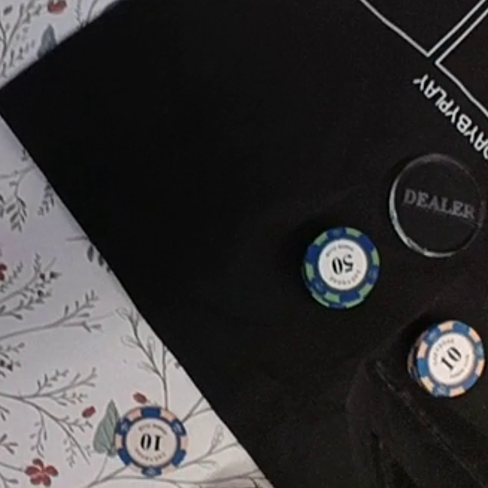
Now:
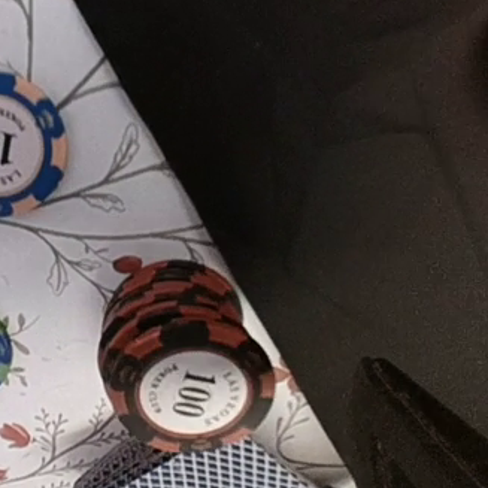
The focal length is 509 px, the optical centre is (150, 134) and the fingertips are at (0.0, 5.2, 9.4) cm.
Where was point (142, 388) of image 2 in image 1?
out of view
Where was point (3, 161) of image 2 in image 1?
[156, 449]
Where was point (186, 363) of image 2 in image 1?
out of view
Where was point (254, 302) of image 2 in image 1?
out of view
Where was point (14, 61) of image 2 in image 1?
[158, 401]
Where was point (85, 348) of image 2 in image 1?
out of view
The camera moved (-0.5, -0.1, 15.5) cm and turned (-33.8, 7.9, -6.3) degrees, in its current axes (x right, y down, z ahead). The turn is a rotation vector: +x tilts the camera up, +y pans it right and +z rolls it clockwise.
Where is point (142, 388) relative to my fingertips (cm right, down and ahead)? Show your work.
In image 1: out of view, so can't triangulate
Estimated depth ≈ 10.9 cm
Right of the camera ≈ -0.2 cm
Down from the camera ≈ 5.9 cm
From the fingertips = (right, down, depth) − fingertips = (-0.2, 5.9, 10.9) − (0.0, 5.2, 9.4) = (-0.2, 0.7, 1.5) cm
Between the fingers? maybe
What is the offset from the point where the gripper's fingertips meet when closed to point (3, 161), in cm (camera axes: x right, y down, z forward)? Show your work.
In image 1: (156, 449)
Lens distortion: large, but it has little effect on this depth
Corrected for the turn = (156, 449) rotated by (33.8, -7.9, 6.3) degrees = (74, 113)
Parallax in x = 74 − 3 = 71 px
Pixels from centre = 74 − 150 = -76 px
Depth = (focal length × move right − pixels from centre × move ahead) / parallax = (509 × (-0.5) − (-76) × 15.5) / 71 = (-254.5 − (-1178)) / 71 = 923.5 / 71 = 13.0 cm
Right of the camera = (x − centre x) × depth / focal length = (3 − 150) × 13.0 / 509 = -3.8 cm
Down from the camera = (y − centre y) × depth / focal length = (161 − 134) × 13.0 / 509 = 0.7 cm
From the fingertips = (right, down, depth) − fingertips = (-3.8, 0.7, 13.0) − (0.0, 5.2, 9.4) = (-3.8, -4.5, 3.6) cm
Between the fingers? no
